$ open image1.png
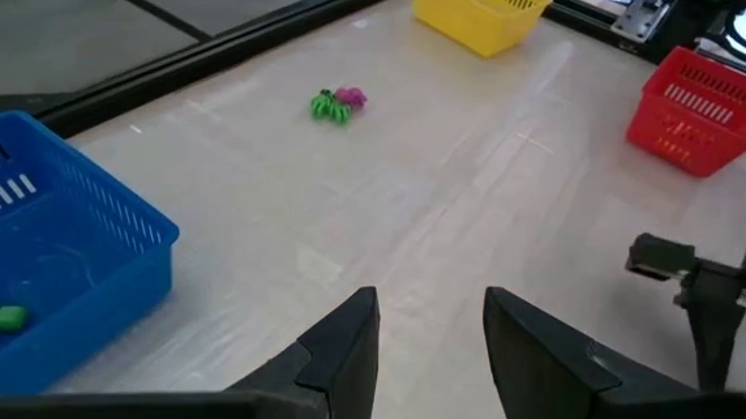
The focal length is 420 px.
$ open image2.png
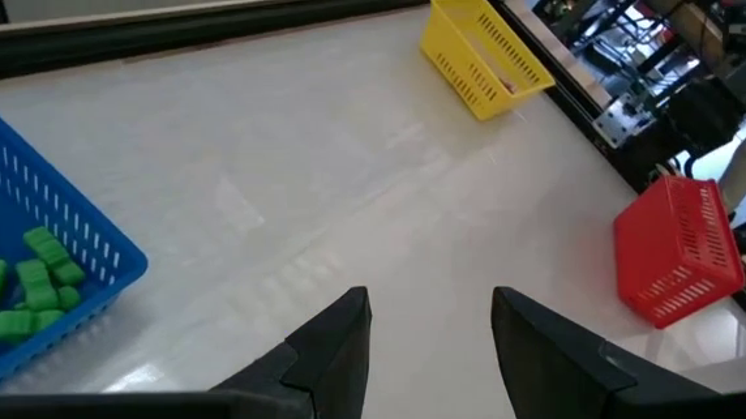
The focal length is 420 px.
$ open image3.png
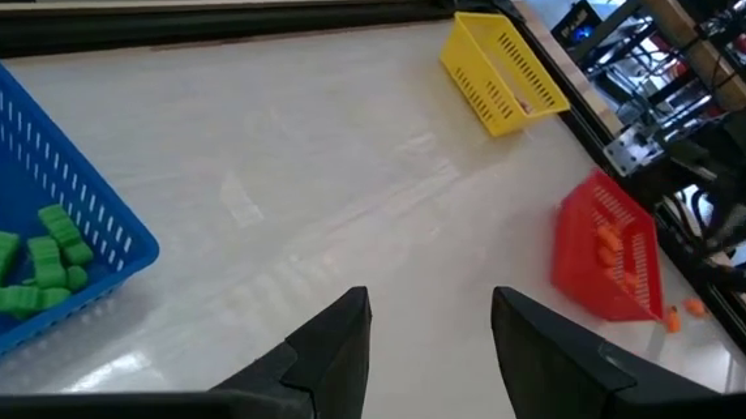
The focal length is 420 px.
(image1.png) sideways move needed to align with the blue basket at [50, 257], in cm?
23.7 to the left
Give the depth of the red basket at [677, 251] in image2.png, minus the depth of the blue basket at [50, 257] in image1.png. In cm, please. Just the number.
14.3
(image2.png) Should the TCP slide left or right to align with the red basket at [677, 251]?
right
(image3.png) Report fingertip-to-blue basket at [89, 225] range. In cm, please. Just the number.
20.7
